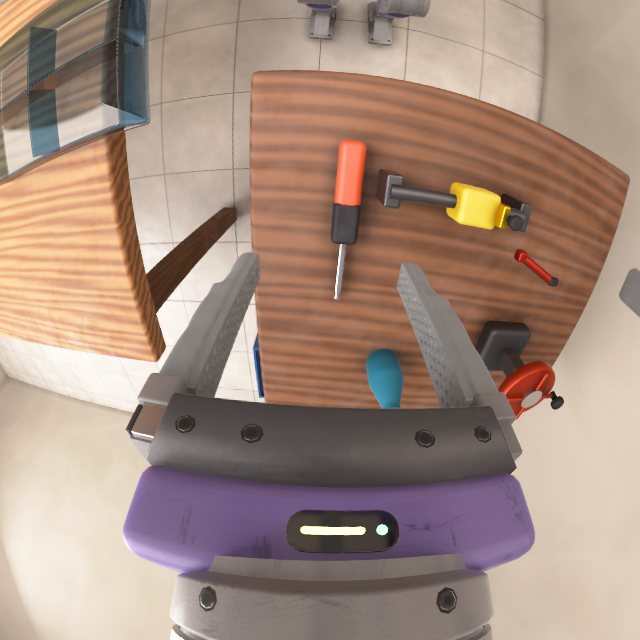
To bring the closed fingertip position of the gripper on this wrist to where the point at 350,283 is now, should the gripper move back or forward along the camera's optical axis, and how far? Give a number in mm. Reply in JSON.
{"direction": "forward", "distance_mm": 222}

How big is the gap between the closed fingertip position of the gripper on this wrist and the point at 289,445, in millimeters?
124

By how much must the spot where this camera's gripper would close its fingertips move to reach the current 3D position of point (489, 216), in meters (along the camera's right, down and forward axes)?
(0.170, -0.079, 0.091)

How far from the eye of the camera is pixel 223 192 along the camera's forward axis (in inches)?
40.14

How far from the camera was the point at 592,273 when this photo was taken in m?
0.355

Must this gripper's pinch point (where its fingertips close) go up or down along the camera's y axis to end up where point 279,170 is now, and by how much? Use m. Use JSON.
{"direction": "up", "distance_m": 0.142}

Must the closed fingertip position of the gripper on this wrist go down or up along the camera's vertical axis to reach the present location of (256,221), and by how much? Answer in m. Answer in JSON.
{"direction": "up", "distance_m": 0.092}

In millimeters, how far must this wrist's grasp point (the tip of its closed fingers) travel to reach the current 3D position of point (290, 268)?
219

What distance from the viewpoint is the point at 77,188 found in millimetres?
295

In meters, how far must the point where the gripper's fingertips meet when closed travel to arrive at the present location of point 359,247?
0.207

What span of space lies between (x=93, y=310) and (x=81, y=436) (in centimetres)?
207.8

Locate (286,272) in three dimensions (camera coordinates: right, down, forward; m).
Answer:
(-0.044, -0.062, 0.380)

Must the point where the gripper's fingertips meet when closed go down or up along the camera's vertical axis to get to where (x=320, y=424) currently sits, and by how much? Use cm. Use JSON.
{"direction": "down", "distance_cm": 5.1}

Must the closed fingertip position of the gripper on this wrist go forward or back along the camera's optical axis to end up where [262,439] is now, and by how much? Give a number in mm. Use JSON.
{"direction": "back", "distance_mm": 110}

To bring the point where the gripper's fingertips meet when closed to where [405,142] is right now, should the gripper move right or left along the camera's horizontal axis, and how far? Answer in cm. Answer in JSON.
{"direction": "right", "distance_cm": 9.1}

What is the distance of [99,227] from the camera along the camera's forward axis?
1.093 ft

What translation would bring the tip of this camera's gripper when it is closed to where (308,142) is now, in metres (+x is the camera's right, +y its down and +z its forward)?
(-0.018, -0.168, 0.119)

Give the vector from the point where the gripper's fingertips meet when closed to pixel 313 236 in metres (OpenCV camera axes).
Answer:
(-0.014, -0.074, 0.185)

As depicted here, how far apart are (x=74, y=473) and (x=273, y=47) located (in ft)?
8.706

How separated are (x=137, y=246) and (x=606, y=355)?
1171 millimetres
